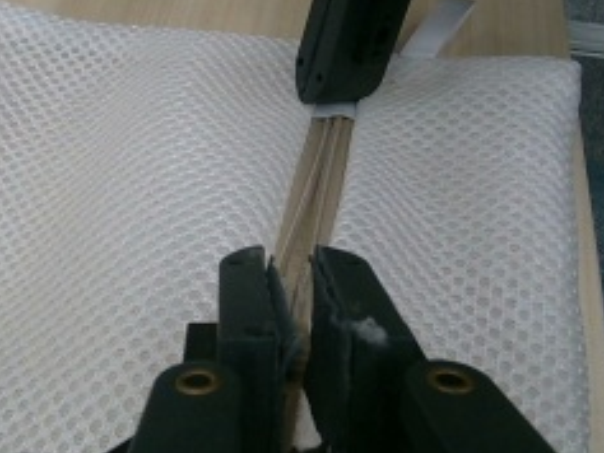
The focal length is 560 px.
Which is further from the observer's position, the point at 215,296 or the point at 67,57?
the point at 67,57

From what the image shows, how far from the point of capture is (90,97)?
0.603ft

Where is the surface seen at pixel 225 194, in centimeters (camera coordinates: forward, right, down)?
(16.4, -2.3, -0.9)

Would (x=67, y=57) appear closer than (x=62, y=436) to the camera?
No

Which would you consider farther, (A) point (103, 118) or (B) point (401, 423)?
(A) point (103, 118)

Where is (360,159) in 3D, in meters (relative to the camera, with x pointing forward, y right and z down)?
(0.173, 0.017, -0.020)

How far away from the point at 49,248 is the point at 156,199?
0.034 m

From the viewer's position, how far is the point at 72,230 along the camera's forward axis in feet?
0.512

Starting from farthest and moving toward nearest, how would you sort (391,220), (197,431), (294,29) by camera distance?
1. (294,29)
2. (391,220)
3. (197,431)

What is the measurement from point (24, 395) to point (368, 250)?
9.8 centimetres

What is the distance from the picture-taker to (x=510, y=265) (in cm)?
14.8

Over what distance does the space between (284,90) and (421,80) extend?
0.045 m

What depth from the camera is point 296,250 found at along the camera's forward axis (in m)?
0.158

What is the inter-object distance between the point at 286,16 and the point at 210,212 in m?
0.099

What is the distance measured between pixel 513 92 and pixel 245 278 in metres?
0.127

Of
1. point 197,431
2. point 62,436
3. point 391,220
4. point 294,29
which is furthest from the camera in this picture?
point 294,29

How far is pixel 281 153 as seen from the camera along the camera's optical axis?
17.4cm

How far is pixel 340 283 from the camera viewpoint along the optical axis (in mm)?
85

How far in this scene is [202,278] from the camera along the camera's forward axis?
0.151 metres

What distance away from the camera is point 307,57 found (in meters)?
0.177

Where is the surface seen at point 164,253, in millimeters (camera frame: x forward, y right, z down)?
(154, -39, 8)

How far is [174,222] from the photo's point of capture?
0.159 m

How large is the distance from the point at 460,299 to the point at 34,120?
0.470 ft
